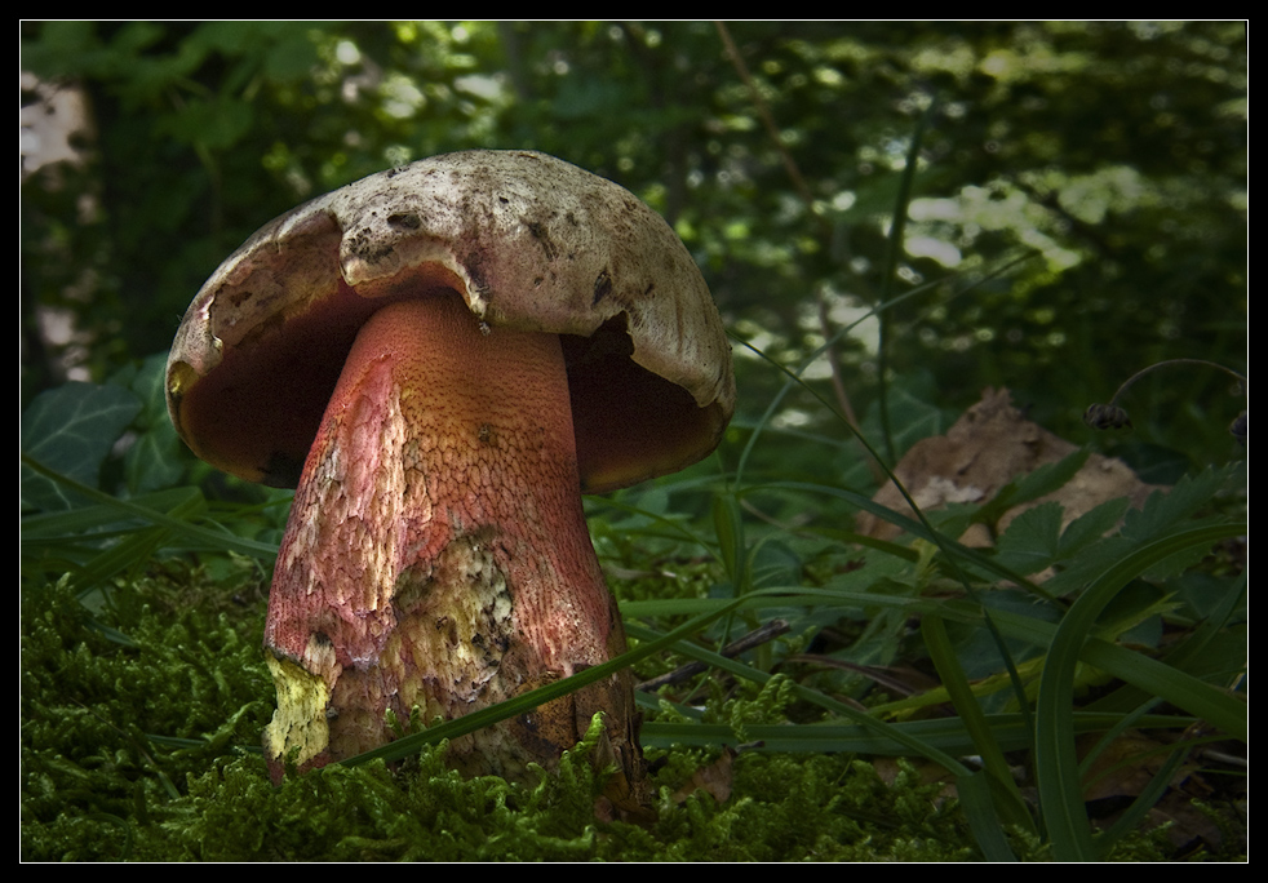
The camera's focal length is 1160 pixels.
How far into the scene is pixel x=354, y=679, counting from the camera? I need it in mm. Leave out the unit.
232
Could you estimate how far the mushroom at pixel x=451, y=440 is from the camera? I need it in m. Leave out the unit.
0.248
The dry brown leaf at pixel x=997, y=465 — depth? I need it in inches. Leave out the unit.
16.8
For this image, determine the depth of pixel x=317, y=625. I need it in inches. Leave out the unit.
9.4
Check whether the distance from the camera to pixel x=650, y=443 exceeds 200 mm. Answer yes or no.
Yes
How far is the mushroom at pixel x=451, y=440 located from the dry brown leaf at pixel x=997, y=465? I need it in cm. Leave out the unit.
24.8
